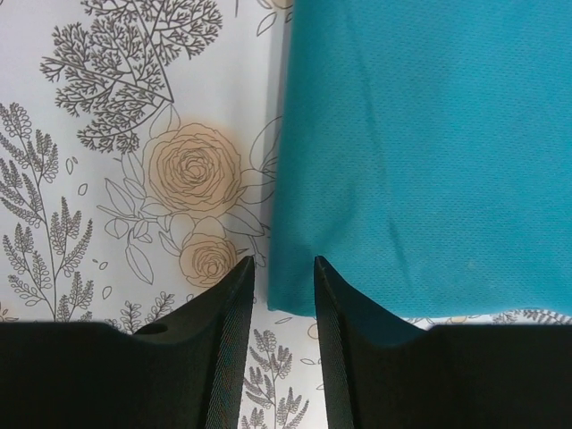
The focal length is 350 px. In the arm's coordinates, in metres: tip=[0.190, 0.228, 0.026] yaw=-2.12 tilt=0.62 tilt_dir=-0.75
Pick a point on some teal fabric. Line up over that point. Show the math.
Teal fabric: pixel (425, 155)
Spot straight below the gripper: (281, 259)
Offset right in the image ≈ 0.059 m
Offset up in the image ≈ 0.044 m
Image right, in the arm's axes = (cos(yaw), sin(yaw)) = (cos(-2.12), sin(-2.12)) = (-0.522, -0.853)
Image up, in the arm's axes = (-sin(yaw), cos(yaw)) = (0.853, -0.522)
Move = offset right · image right + offset up · image up = 0.059 · (-0.522, -0.853) + 0.044 · (0.853, -0.522) = (0.007, -0.073) m
Target = tip + move = (0.190, 0.228) + (0.007, -0.073) = (0.197, 0.155) m
Distance to move = √(0.007² + (-0.073)²) = 0.073 m
Lined up before the move (within 0.02 m)? 0.073 ≥ 0.02, so no
